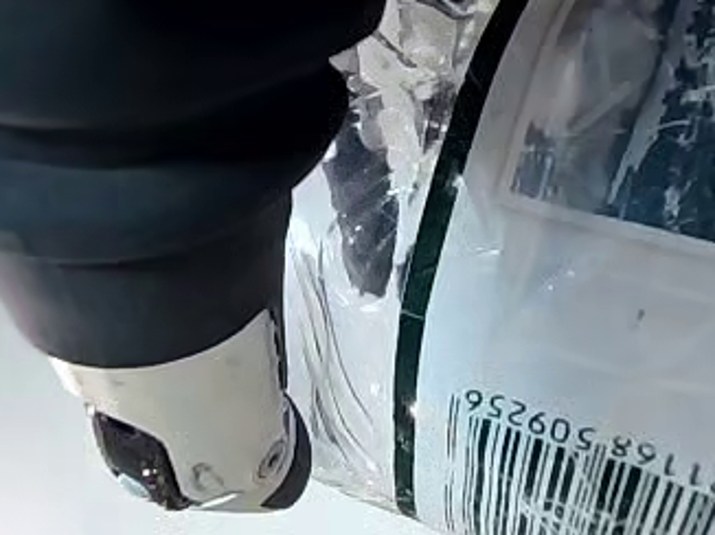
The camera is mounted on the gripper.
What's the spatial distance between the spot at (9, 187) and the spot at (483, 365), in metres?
About 0.05 metres.
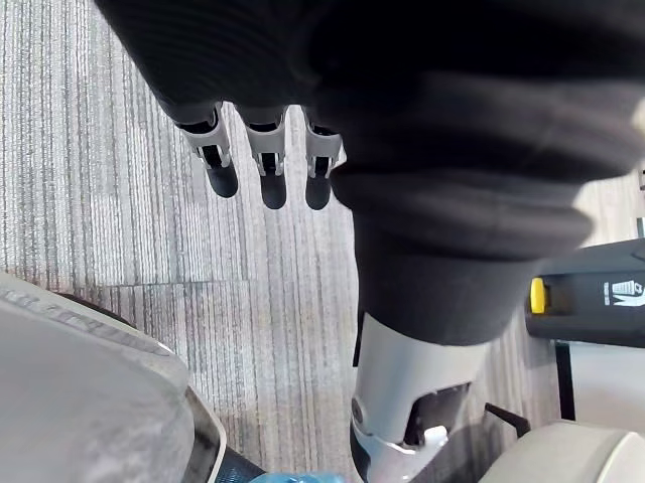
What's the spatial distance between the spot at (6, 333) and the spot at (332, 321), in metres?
About 0.38 metres.
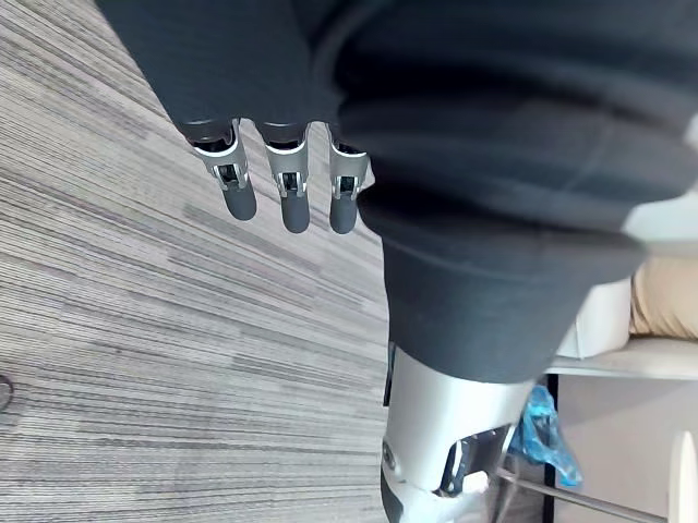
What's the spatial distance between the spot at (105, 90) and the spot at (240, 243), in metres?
About 0.32 metres.
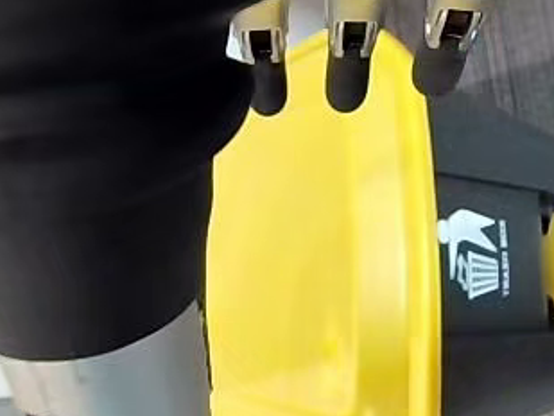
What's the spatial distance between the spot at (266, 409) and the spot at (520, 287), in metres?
About 0.21 metres.
